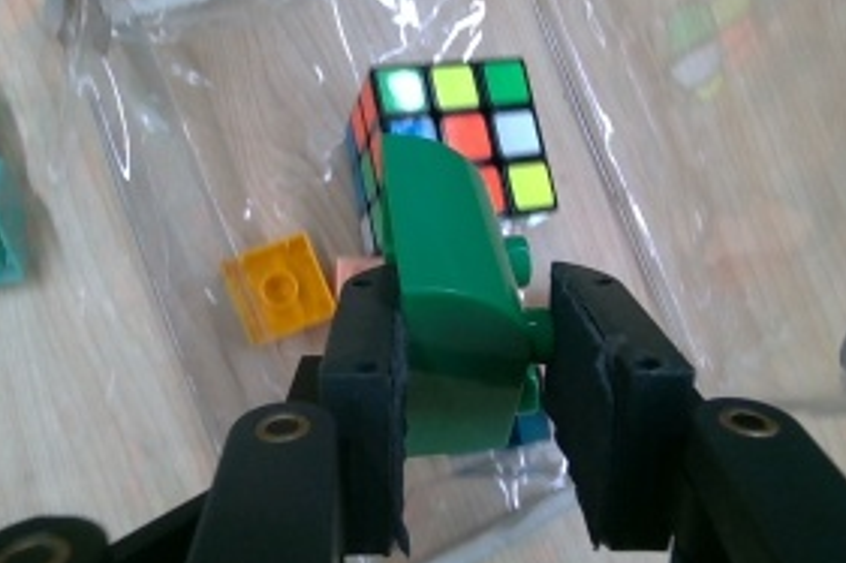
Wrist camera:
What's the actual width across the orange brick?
Looks like 3.3 cm.
